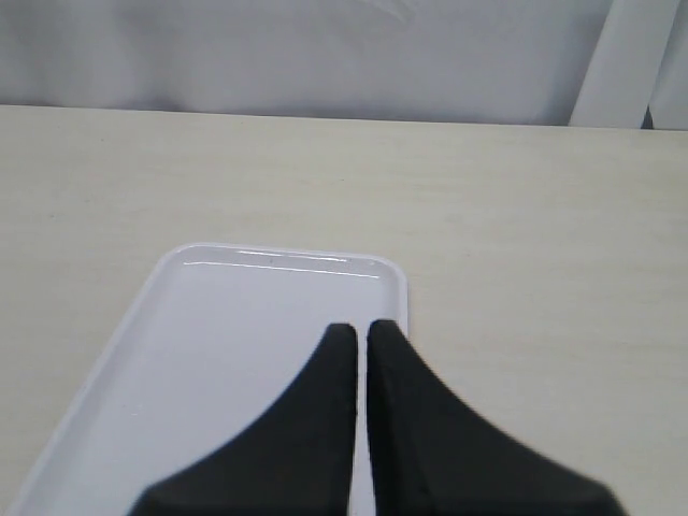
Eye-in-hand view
Prompt: what is distance of the spot at (151, 323) to the camera
Response: That's 0.362 m.

Prompt: From the camera's point of view, is the spot at (268, 180) or the spot at (411, 117) farther away?
Response: The spot at (411, 117), I'd say.

Prompt: Please determine how far apart the spot at (504, 298) and the spot at (186, 88) are.
Response: Close to 0.499 m.

Prompt: Tell me how far into the scene the spot at (61, 396) sits, measured from the camera.
Response: About 0.313 m from the camera.

Prompt: Along the viewing direction, how far away is the spot at (504, 298)?
Response: About 0.391 m.

Prompt: Report the point-to-point distance between the spot at (411, 117) and the spot at (268, 180).
Response: It's about 0.260 m.

Prompt: Work out how far the spot at (88, 417) is from the camera's viewpoint.
Response: Around 0.297 m.

Prompt: Estimate the camera's range to the spot at (186, 88).
Response: About 0.690 m.

